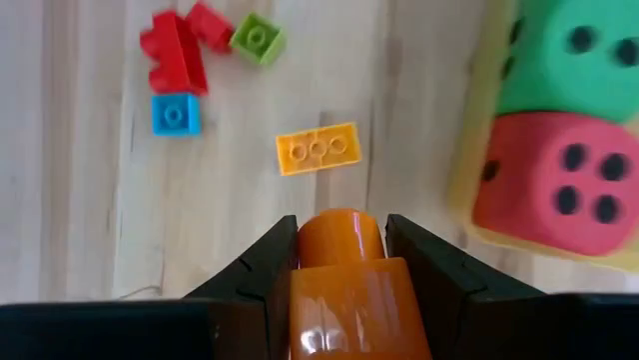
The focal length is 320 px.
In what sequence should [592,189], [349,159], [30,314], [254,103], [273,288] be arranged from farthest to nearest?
[254,103], [349,159], [592,189], [273,288], [30,314]

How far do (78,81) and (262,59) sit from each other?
172 mm

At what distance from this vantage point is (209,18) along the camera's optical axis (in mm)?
251

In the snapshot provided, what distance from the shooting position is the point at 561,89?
0.189m

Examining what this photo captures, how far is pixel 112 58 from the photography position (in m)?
0.286

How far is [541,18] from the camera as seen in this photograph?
195 millimetres

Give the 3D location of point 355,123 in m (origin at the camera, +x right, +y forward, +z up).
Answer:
(0.033, 0.277, 0.047)

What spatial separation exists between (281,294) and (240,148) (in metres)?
0.225

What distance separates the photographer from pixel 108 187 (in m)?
0.288

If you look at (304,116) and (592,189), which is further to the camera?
(304,116)

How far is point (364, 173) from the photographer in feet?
0.910

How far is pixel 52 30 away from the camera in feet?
0.945

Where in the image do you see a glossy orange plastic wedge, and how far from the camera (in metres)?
[349, 291], 0.073 metres

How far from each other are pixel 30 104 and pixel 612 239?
454mm

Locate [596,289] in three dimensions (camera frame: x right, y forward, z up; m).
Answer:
(0.234, 0.269, -0.093)

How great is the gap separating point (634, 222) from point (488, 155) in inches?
3.41

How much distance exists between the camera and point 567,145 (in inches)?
7.23

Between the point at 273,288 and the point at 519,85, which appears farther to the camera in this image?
the point at 519,85
